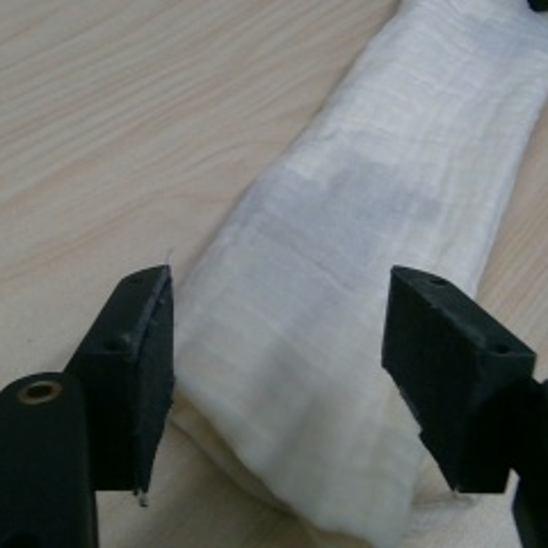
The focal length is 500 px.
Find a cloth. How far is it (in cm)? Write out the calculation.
Location: (384, 195)
Edges: (239, 205), (476, 282)
Size in pixels = √((476 - 239)² + (282 - 205)²) = 249 px
Actual size ≈ 8.3 cm
Depth = focal length × actual size / size in pixels = 500 × 8.3 / 249 = 16.7 cm
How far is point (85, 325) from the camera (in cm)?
14.6
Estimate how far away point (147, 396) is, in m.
0.08
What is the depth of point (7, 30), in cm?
21.8
